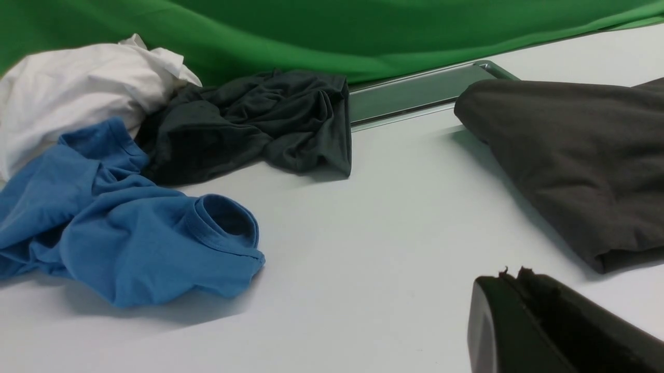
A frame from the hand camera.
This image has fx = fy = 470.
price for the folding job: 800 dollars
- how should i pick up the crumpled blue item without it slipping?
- pinch a raised fold firmly and lift it slowly so the fabric doesn't slide out.
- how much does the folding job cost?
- 800 dollars
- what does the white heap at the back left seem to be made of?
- it looks like soft, crumpled fabric.
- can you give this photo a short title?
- laundry waiting on a white table
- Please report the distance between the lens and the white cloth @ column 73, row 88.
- 47.1 centimetres
